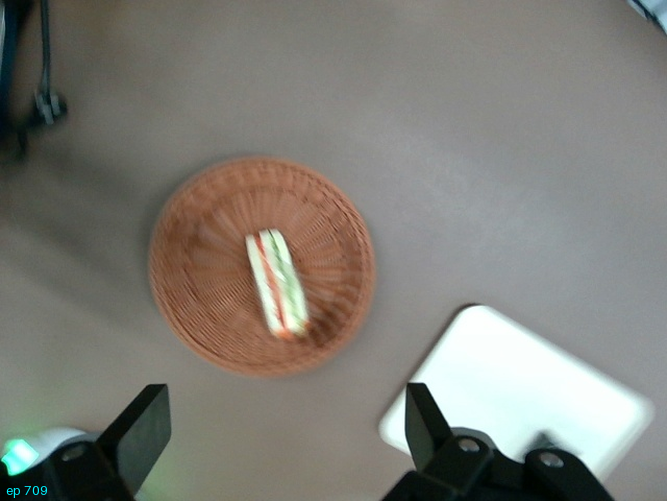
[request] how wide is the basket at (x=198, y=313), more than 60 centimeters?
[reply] No
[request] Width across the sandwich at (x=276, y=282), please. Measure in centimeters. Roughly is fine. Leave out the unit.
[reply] 5
